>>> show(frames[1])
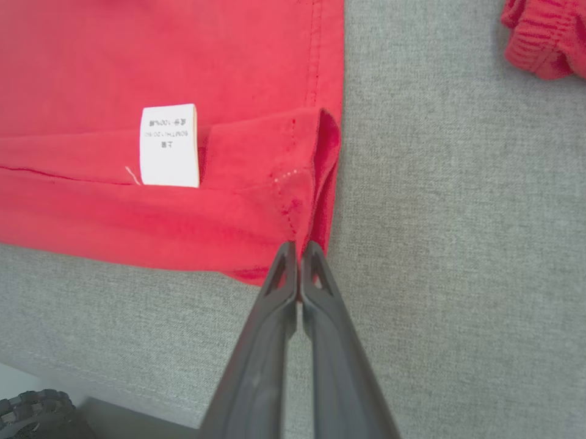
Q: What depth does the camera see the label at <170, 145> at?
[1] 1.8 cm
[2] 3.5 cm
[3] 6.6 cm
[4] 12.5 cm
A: [4] 12.5 cm
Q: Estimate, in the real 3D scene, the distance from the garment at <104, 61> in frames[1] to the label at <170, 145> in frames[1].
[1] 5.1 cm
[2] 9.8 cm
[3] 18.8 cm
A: [2] 9.8 cm
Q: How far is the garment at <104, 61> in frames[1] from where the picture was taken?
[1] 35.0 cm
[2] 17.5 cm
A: [2] 17.5 cm
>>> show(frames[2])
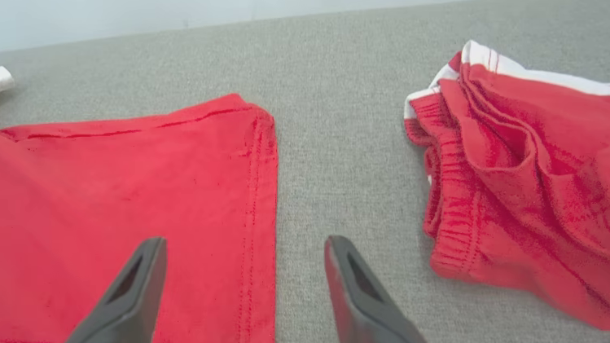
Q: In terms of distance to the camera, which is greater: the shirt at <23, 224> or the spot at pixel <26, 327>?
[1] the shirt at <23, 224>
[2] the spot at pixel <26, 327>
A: [1] the shirt at <23, 224>
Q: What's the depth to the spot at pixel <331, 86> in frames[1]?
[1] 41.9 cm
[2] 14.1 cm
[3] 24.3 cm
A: [2] 14.1 cm
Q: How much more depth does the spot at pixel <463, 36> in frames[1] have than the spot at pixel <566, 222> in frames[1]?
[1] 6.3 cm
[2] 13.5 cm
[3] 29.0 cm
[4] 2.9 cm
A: [4] 2.9 cm
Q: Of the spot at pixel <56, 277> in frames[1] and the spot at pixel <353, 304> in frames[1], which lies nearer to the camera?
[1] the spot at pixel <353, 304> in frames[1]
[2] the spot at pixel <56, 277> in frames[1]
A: [1] the spot at pixel <353, 304> in frames[1]
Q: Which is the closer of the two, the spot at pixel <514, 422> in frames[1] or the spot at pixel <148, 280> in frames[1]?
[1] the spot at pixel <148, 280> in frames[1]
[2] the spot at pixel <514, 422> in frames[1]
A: [2] the spot at pixel <514, 422> in frames[1]
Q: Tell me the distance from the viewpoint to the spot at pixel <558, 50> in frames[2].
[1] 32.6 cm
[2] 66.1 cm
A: [1] 32.6 cm
